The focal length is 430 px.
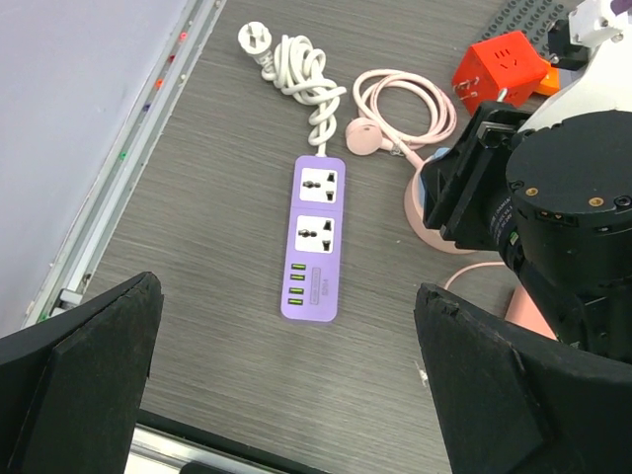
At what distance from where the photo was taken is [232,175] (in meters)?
0.438

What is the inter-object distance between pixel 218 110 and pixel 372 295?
0.258 meters

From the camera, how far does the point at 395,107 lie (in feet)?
1.570

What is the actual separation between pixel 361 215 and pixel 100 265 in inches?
10.21

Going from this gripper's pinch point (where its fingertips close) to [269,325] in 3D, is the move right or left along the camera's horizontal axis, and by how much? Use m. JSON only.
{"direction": "left", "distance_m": 0.034}

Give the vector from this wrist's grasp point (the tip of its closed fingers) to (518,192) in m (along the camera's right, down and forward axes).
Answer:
(0.089, -0.036, 0.020)

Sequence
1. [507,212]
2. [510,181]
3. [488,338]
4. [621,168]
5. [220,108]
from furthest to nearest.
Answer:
[220,108] → [507,212] → [510,181] → [621,168] → [488,338]

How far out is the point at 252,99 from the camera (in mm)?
470

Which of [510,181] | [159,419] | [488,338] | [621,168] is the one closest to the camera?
[488,338]

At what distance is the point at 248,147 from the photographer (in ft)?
1.475

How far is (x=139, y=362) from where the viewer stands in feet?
0.405

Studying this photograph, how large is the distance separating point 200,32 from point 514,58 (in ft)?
1.152

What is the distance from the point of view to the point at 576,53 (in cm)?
22.4

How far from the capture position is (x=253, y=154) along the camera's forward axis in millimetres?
448

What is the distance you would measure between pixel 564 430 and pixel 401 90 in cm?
46.5

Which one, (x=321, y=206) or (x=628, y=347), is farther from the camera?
(x=321, y=206)

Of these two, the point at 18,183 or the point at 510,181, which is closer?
the point at 510,181

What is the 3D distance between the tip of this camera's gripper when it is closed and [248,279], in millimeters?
262

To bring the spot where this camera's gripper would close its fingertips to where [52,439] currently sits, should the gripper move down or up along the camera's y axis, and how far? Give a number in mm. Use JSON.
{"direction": "down", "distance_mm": 20}

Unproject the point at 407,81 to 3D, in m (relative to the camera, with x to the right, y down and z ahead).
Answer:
(0.103, -0.177, 0.489)

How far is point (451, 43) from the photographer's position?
514 millimetres

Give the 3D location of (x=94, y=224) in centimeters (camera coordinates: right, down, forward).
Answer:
(-22.7, -1.3, 42.6)

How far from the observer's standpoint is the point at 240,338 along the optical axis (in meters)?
0.386

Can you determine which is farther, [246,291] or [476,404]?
[246,291]

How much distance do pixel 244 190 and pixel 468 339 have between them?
0.354m

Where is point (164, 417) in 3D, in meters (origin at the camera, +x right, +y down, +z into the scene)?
(-0.131, 0.155, 0.360)

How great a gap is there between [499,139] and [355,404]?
0.812 ft
